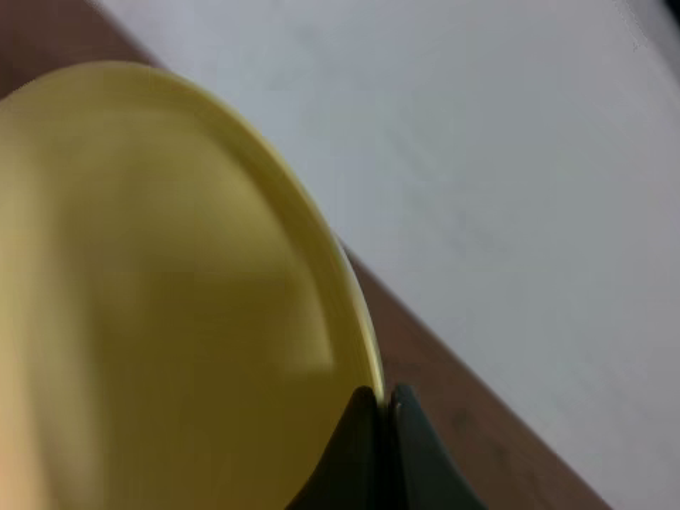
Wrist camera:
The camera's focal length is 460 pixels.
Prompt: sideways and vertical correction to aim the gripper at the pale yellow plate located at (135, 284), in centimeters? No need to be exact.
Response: 7 centimeters left; 1 centimeter up

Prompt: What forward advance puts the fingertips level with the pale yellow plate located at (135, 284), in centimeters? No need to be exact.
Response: ~5 centimeters

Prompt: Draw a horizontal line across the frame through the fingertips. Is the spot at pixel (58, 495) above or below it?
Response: below

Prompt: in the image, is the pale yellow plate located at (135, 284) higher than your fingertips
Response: yes

